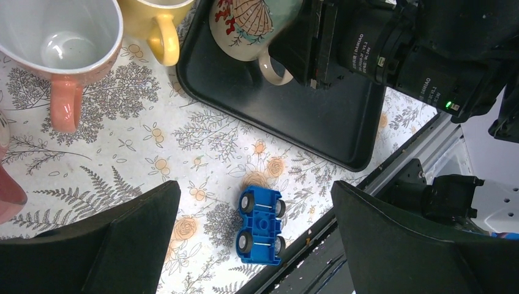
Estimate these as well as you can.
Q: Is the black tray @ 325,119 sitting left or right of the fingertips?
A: right
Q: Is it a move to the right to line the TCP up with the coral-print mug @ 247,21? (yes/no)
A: no
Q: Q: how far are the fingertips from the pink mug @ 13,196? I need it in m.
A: 0.172 m
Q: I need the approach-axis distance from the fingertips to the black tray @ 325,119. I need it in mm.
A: 233 mm
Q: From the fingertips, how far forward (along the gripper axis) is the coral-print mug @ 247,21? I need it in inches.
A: 8.1 in
